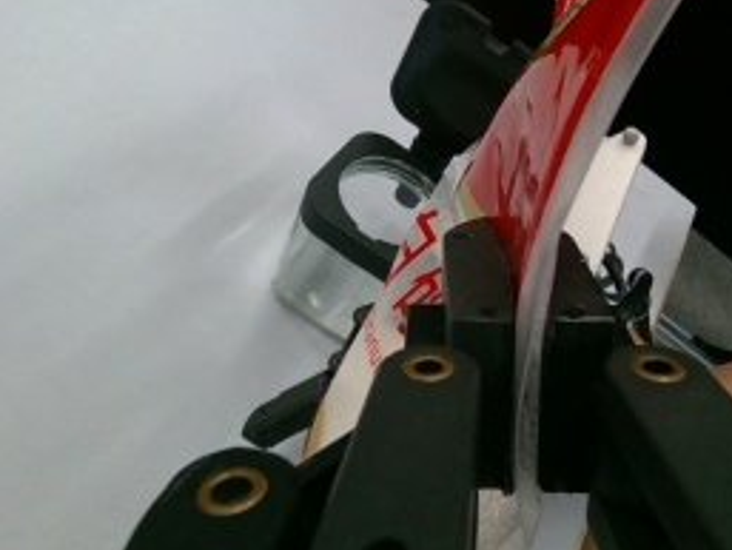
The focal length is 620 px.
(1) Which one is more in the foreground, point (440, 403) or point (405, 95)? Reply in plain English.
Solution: Between point (440, 403) and point (405, 95), the one that comes first in depth is point (440, 403).
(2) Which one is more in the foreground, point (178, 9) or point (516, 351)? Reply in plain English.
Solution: Between point (178, 9) and point (516, 351), the one that comes first in depth is point (516, 351).
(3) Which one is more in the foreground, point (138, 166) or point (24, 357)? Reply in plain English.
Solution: Between point (138, 166) and point (24, 357), the one that comes first in depth is point (24, 357).
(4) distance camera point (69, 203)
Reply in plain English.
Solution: From the viewpoint of this photo, point (69, 203) is 34.4 centimetres away.
